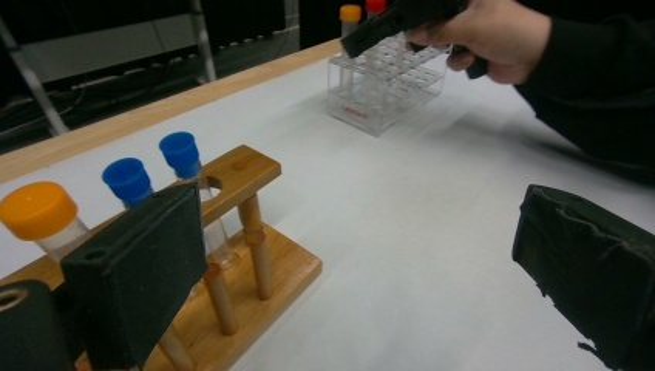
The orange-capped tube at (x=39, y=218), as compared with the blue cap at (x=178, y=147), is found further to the left in the image.
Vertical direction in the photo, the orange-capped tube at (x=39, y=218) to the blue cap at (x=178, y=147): up.
